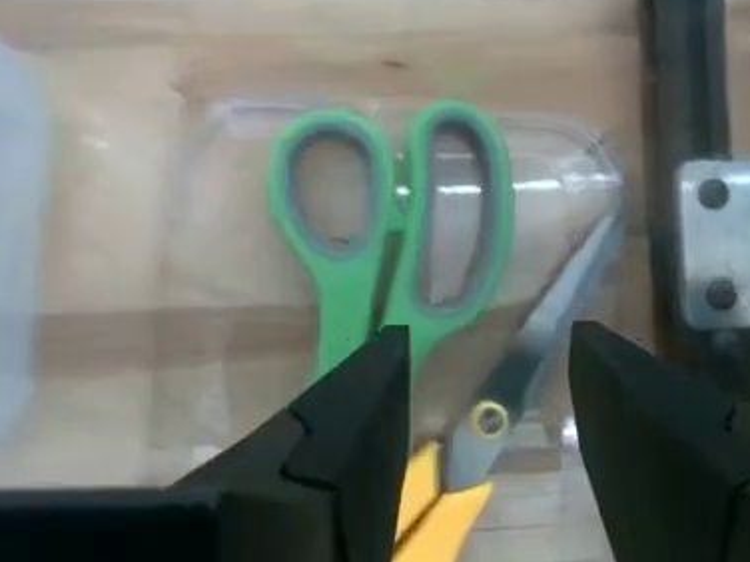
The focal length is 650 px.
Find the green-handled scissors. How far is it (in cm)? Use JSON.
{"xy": [346, 264], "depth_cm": 20.8}
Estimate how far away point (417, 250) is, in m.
0.210
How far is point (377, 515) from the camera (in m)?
0.078
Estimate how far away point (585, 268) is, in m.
0.217
